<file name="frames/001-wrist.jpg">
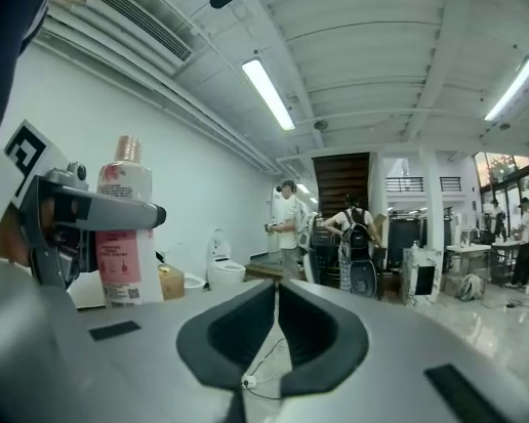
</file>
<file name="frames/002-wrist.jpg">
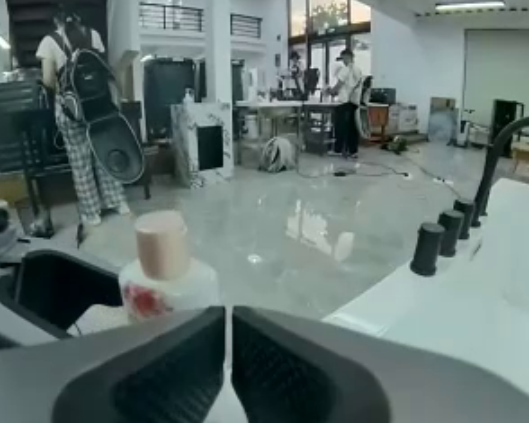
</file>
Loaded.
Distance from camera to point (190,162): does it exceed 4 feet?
yep
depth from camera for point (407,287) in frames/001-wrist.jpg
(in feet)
It's about 5.6 feet away.
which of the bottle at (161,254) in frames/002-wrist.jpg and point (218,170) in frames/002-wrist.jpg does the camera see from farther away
Point (218,170) in frames/002-wrist.jpg is further away.
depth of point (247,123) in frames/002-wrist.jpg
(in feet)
Around 12.4 feet.
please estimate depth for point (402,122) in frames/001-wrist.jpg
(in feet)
The depth is 6.1 feet.
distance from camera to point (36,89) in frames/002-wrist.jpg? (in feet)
The depth is 6.4 feet.
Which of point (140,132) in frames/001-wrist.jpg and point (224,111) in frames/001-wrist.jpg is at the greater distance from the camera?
I'd go with point (224,111) in frames/001-wrist.jpg.
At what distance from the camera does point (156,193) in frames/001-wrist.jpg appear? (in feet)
Close to 6.1 feet.
